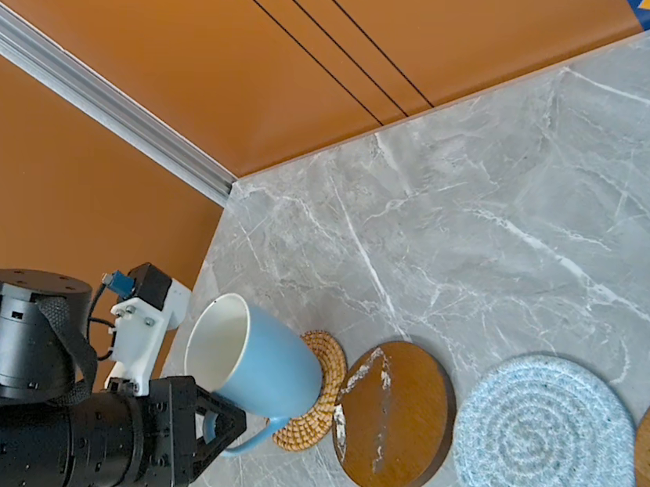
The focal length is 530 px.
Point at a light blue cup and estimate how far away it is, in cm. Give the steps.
Location: (250, 360)
Endpoints: (204, 311), (282, 427)
Span in pixels = sqrt((282 - 204)^2 + (427 - 311)^2) = 140 px
True span: about 11.8 cm
Distance = focal length * true span / span in pixels = 530 * 11.8 / 140 = 44.7 cm
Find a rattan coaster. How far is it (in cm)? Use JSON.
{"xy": [308, 429], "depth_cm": 47.1}
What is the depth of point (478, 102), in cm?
50.9
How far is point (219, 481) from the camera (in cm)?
53.9
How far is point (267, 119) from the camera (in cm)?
73.4
